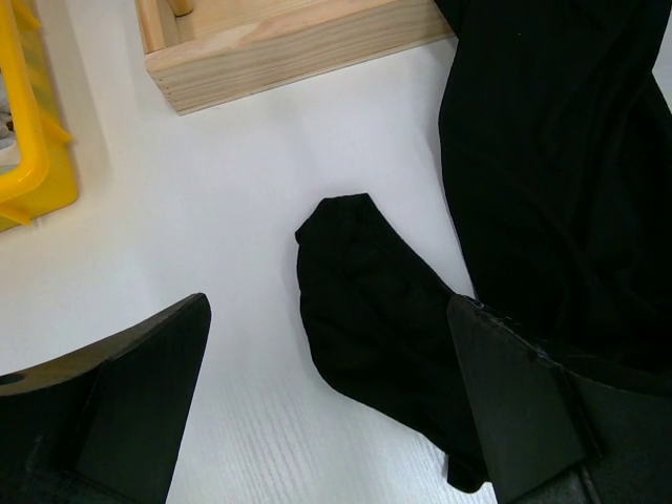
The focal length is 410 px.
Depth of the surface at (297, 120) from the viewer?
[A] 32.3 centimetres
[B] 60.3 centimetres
[A] 32.3 centimetres

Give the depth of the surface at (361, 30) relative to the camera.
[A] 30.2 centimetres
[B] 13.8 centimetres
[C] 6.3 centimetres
[A] 30.2 centimetres

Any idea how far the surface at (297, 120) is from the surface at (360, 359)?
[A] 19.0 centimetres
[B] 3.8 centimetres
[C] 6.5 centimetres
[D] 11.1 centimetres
[A] 19.0 centimetres

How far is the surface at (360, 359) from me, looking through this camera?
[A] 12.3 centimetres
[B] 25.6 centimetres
[B] 25.6 centimetres

